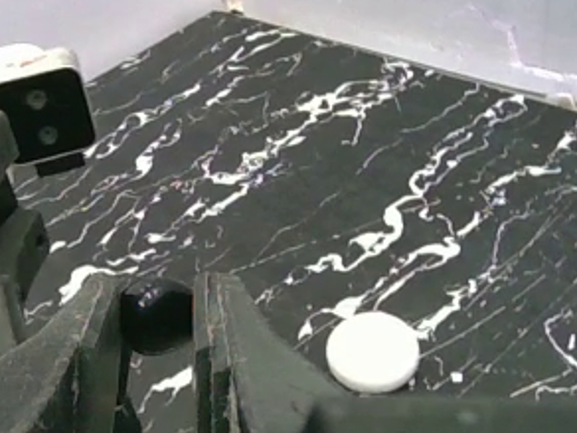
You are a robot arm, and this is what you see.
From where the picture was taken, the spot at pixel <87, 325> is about 10.8 cm away.
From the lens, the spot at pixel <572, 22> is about 60.7 cm away.
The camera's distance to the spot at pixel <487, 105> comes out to 62.6 cm.
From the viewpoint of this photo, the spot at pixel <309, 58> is 73.9 cm away.
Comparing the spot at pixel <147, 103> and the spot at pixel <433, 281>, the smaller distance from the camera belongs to the spot at pixel <433, 281>.
